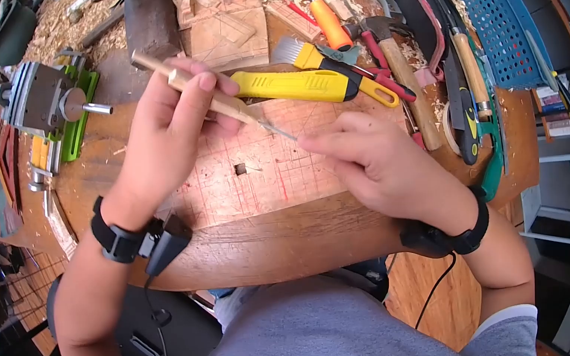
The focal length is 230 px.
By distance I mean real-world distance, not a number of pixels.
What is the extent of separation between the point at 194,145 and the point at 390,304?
4.296 feet

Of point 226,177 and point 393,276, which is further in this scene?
point 393,276

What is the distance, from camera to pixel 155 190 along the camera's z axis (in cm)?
16.0

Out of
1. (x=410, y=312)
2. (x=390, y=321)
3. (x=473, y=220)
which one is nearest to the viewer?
(x=473, y=220)

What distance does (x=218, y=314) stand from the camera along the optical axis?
42.3cm

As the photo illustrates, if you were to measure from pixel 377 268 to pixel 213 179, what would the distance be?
365 millimetres

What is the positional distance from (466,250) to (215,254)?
0.278 meters

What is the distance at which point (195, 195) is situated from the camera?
0.236 metres

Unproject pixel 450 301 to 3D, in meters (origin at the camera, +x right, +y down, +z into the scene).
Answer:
(1.095, 0.819, 1.050)

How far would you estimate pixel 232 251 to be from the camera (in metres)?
0.254

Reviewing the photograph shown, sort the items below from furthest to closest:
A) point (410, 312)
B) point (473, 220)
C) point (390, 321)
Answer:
point (410, 312)
point (390, 321)
point (473, 220)

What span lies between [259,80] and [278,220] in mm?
155

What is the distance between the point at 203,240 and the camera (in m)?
0.252

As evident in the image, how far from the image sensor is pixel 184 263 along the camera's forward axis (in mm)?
249

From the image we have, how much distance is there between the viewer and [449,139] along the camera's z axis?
9.99 inches

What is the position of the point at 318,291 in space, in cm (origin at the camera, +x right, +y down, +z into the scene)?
(5.2, 17.2, 31.6)

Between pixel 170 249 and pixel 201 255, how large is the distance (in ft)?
0.198

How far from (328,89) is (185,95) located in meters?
0.142

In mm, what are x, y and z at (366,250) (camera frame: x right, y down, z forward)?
(101, 90, 262)

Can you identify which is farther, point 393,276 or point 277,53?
point 393,276

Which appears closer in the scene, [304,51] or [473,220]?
[473,220]

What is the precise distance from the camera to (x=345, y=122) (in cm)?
20.1

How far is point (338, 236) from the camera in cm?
25.9
